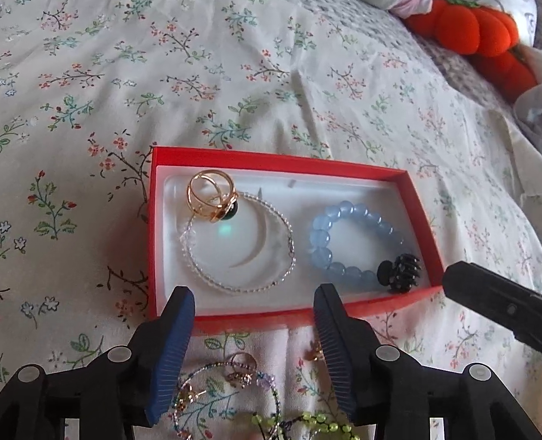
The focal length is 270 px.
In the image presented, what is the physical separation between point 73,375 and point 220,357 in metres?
0.12

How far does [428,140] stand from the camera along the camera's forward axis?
1.327ft

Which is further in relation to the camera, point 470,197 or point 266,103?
point 470,197

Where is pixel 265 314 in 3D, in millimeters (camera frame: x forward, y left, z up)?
(137, 2, -42)

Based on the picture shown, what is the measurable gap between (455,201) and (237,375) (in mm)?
302

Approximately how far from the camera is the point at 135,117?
0.738 ft

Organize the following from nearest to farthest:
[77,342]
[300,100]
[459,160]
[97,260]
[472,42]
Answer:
[77,342], [97,260], [300,100], [459,160], [472,42]

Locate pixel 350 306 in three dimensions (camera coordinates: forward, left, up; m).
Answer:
(0.153, -0.041, -0.044)

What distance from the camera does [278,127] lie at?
273 millimetres

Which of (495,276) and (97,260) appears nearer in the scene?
(495,276)

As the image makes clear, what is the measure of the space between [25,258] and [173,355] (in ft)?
0.44

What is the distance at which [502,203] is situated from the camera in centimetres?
37.8

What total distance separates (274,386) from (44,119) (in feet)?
0.82

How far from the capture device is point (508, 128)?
0.45m

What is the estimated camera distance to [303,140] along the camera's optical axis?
274 mm

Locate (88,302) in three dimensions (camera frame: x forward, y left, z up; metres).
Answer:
(0.153, 0.102, -0.048)

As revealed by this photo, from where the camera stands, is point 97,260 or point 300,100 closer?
point 97,260

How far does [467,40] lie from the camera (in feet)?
1.91

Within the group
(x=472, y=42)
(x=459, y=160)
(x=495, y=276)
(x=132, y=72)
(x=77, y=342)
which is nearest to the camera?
(x=495, y=276)

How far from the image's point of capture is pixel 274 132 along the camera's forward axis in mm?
266

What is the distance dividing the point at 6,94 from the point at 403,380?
31.5 cm

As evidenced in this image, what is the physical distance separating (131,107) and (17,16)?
0.27 m

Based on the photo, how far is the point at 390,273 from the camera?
0.576 ft
